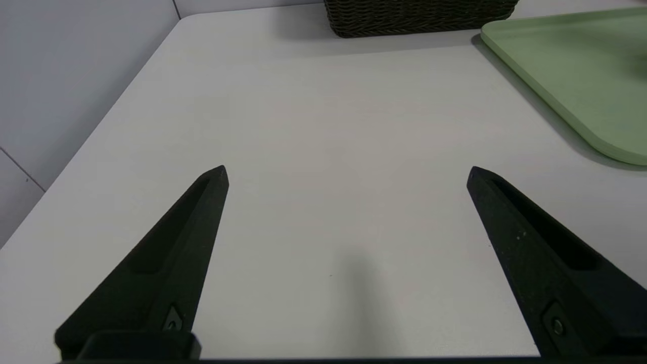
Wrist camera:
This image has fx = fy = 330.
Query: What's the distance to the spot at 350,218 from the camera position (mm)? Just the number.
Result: 225
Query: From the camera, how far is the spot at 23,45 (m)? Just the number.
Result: 0.279
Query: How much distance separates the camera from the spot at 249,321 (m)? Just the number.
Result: 0.180
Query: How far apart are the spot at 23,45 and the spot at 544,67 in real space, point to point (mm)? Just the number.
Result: 497
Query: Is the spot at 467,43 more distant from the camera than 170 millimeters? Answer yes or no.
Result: yes
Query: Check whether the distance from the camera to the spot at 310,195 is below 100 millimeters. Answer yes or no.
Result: no
